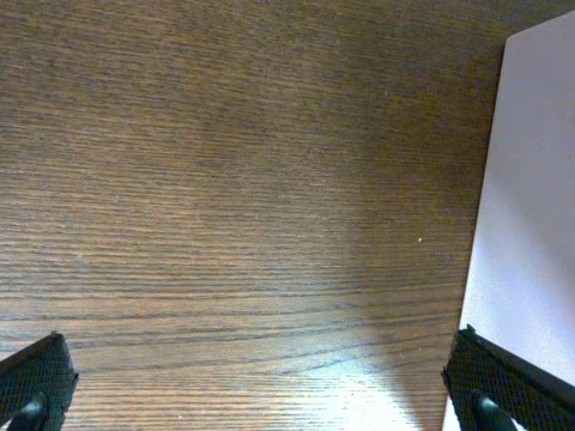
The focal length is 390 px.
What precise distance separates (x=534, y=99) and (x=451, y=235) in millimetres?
60

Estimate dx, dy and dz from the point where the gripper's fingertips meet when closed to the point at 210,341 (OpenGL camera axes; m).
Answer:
(-0.024, -0.016, -0.057)

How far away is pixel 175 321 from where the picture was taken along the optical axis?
0.148 meters

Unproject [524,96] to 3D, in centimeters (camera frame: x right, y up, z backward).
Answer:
(9.0, 4.5, -15.3)

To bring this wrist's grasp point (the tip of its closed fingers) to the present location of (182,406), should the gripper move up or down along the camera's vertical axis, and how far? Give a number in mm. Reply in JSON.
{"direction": "down", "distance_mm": 43}

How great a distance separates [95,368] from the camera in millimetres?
143

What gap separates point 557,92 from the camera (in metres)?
0.139

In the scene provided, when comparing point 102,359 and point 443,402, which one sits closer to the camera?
point 102,359

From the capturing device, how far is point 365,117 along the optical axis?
15.6 cm

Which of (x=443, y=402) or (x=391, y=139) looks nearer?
(x=391, y=139)

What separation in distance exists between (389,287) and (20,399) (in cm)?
13.5

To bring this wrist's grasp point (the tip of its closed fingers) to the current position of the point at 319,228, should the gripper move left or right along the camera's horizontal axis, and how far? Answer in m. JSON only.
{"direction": "right", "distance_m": 0.019}

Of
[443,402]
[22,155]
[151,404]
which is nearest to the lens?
[22,155]

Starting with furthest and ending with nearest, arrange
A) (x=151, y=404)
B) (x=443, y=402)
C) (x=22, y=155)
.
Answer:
1. (x=443, y=402)
2. (x=151, y=404)
3. (x=22, y=155)

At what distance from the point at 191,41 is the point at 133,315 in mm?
103

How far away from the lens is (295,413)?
0.165 metres

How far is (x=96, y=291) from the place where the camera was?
0.457ft

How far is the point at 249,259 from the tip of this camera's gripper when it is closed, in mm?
60

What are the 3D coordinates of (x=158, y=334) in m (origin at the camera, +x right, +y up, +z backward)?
(-0.050, -0.046, -0.147)

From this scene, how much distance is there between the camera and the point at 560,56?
0.139 metres

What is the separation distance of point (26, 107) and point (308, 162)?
0.102 metres

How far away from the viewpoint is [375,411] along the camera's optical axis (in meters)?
0.174

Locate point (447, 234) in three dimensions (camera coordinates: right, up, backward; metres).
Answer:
(0.069, -0.008, -0.172)

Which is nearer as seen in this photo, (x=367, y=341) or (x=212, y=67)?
(x=212, y=67)

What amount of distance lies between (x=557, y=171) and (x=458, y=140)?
4.1 cm

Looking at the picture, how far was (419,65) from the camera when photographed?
159 mm

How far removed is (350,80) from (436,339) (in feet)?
0.388
